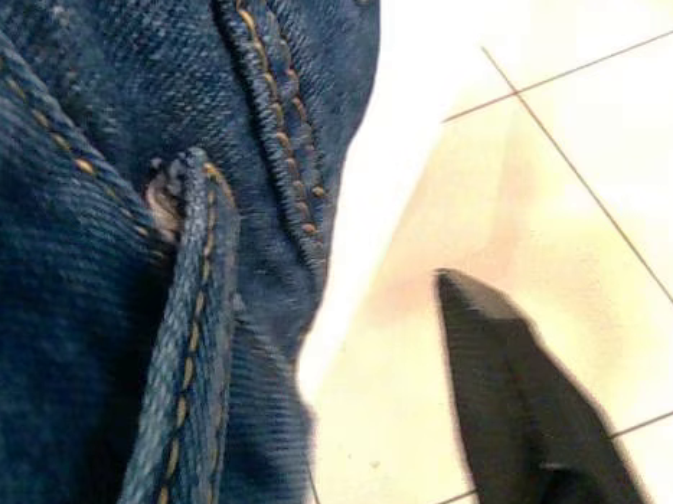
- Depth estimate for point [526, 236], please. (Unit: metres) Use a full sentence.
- Relative to the camera, point [526, 236] sits at a depth of 0.878 m.
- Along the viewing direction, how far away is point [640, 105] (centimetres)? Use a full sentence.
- In this image, the depth of point [640, 105] is roughly 93.3 cm.
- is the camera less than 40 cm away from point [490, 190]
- nope
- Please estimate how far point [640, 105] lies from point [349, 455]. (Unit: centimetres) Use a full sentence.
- The Euclidean distance from point [640, 105] to point [349, 455] measures 69.4 cm.
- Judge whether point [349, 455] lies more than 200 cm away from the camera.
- nope
